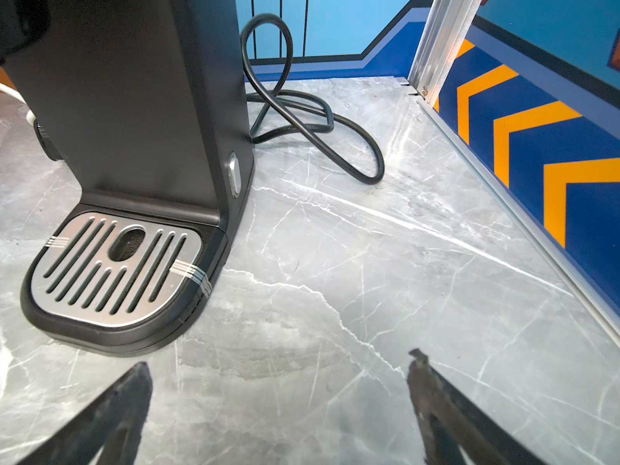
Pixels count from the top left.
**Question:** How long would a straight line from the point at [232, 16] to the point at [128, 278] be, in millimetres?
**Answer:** ~168 millimeters.

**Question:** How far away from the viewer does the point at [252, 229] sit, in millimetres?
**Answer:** ~213 millimeters.

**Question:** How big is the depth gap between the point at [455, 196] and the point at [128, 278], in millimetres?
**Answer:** ~111 millimeters.

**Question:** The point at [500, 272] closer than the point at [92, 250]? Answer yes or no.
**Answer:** No.

